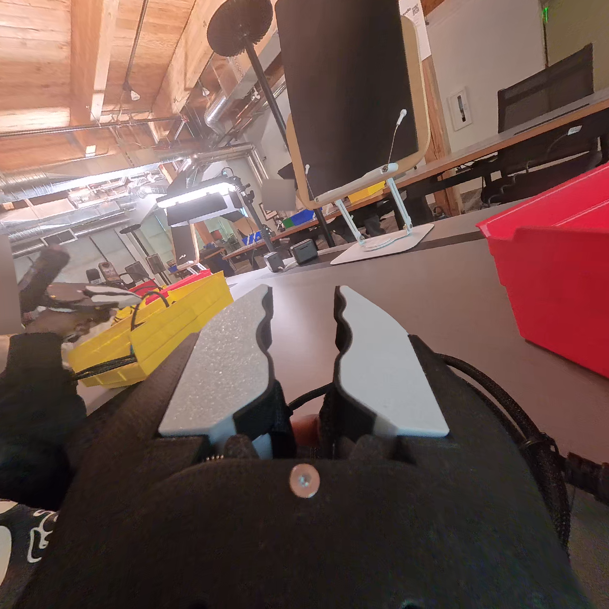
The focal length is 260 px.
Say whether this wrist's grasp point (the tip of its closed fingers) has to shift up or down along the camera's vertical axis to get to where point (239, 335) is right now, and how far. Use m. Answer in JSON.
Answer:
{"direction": "down", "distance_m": 0.019}

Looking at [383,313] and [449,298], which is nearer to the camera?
[383,313]

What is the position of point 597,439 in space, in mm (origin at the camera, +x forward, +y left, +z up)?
(134, -153, -71)

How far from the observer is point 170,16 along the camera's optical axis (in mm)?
3037

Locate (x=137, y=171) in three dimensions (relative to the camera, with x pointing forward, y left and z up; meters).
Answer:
(4.482, 2.924, 2.334)

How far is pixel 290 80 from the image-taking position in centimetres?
60.4

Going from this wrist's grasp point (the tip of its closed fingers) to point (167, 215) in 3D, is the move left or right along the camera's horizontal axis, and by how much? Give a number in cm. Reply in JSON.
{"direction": "left", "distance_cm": 51.2}

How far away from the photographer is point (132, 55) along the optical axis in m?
3.25

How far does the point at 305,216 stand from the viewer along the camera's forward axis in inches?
99.33

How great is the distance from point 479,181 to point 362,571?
15.844 feet

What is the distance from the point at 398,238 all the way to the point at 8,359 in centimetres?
70.6

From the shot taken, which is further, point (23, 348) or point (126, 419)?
point (23, 348)

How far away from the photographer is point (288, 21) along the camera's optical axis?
573 mm

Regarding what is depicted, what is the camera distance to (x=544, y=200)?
0.18m

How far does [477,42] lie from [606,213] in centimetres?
720.7

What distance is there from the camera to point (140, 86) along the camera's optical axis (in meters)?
3.86

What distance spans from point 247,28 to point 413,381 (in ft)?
7.07

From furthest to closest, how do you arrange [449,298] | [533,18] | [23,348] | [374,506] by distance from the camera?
[533,18] > [23,348] > [449,298] > [374,506]

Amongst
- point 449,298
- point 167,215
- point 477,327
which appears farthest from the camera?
point 167,215

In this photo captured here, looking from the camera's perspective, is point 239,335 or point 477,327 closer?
point 239,335

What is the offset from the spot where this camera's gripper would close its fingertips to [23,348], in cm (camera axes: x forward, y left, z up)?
(20.2, 38.0, -6.8)

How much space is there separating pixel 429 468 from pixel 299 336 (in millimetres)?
328

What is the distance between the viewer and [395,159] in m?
0.48

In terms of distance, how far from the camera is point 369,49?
461 mm

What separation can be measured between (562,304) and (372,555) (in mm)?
189

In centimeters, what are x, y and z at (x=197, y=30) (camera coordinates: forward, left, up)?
(316.1, 132.0, 338.8)

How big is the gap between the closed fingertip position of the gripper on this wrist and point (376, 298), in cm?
26.6
